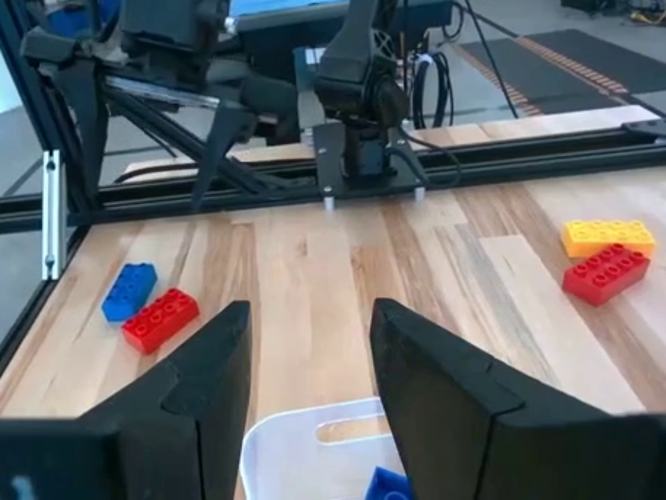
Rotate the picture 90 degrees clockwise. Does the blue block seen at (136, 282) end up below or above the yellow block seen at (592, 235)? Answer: above
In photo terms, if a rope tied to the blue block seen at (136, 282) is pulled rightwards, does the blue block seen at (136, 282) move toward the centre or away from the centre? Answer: toward the centre
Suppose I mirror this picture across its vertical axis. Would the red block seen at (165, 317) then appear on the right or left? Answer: right
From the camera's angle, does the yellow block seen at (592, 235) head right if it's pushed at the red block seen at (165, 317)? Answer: no
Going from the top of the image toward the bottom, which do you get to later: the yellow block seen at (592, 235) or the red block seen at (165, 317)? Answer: the red block
